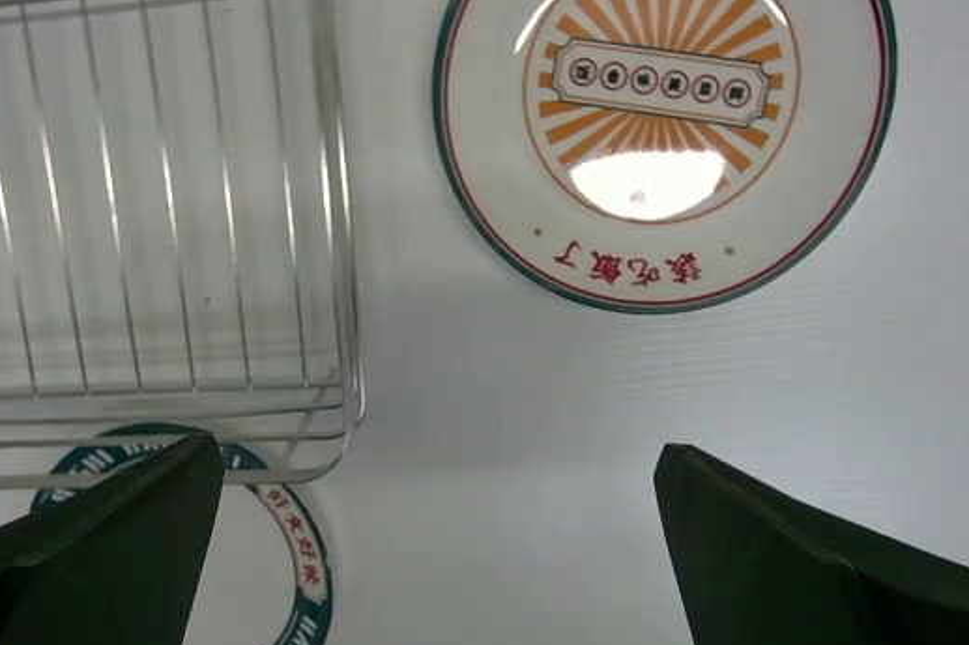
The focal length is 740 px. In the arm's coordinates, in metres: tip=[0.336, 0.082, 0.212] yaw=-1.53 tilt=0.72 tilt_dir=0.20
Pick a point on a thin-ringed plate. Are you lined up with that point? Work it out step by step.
Thin-ringed plate: pixel (666, 70)
Spot straight below the gripper: (500, 326)
Error right in the image ≈ 0.077 m
Error up in the image ≈ 0.120 m
Image right, in the arm's axes = (cos(yaw), sin(yaw)) = (cos(-1.53), sin(-1.53)) = (0.041, -0.999)
Image up, in the arm's axes = (-sin(yaw), cos(yaw)) = (0.999, 0.041)
Move = error right * image right + error up * image up = 0.077 * (0.041, -0.999) + 0.120 * (0.999, 0.041) = (0.123, -0.072) m
Goal = tip + move = (0.336, 0.082) + (0.123, -0.072) = (0.459, 0.010) m
Distance to move = sqrt(0.123^2 + (-0.072)^2) = 0.143 m
Lined up (within 0.02 m)? 0.143 >= 0.02, so no
